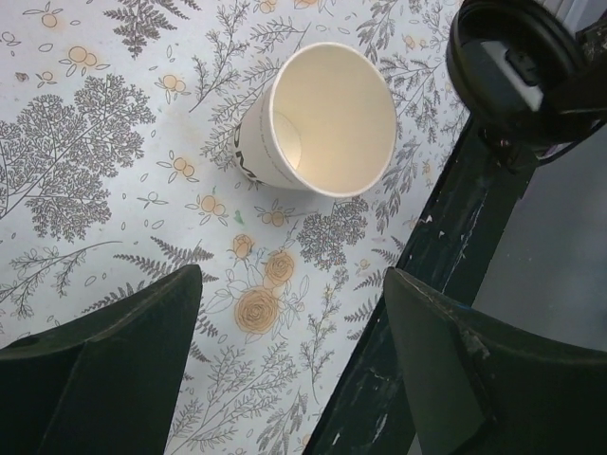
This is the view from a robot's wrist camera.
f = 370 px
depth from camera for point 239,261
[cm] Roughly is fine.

31 cm

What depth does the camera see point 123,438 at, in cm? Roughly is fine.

9 cm

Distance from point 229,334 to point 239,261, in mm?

61 mm

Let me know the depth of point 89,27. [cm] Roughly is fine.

25 cm

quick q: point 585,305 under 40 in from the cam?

Yes

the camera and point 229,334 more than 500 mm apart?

No

